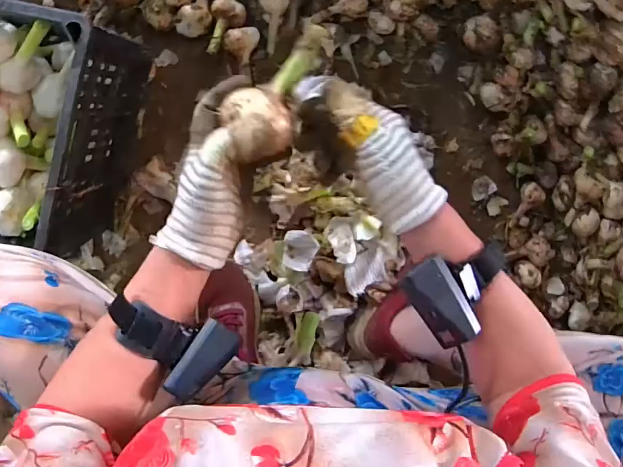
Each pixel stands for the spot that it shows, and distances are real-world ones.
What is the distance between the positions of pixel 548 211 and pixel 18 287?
716mm

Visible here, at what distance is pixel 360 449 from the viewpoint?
24.6 cm

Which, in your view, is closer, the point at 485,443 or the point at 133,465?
the point at 133,465

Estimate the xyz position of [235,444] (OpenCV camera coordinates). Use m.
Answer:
(-0.037, 0.122, 0.233)

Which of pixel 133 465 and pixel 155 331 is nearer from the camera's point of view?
pixel 133 465

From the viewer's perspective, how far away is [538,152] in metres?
0.612

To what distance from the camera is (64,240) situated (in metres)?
0.489

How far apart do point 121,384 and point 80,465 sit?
85 millimetres

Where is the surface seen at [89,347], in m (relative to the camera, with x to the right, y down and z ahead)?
(-0.164, 0.092, 0.301)

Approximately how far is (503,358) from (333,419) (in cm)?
15.5

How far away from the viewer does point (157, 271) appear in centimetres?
32.0

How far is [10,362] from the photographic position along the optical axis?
0.303 m

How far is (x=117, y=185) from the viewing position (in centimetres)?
59.3

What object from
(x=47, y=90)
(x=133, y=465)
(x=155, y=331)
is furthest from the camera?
(x=47, y=90)

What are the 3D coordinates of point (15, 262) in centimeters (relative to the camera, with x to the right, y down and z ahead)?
(-25.4, 3.3, 32.5)

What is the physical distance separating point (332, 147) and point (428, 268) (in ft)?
0.453

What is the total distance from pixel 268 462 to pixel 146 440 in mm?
77

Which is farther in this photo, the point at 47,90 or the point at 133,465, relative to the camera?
the point at 47,90

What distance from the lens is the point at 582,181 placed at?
0.578m

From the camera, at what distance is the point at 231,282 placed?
60.0cm

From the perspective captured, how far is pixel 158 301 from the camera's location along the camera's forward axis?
31.6cm

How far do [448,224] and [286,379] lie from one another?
7.42 inches

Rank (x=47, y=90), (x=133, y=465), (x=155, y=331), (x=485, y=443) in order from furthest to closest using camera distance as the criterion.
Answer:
(x=47, y=90) > (x=155, y=331) > (x=485, y=443) > (x=133, y=465)
